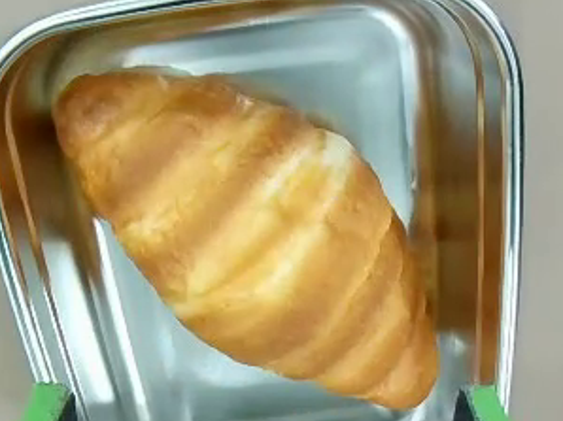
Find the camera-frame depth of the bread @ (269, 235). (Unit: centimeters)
The bread @ (269, 235) sits about 16.9 centimeters away.
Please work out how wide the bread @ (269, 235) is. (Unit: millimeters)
Something like 65 millimeters.
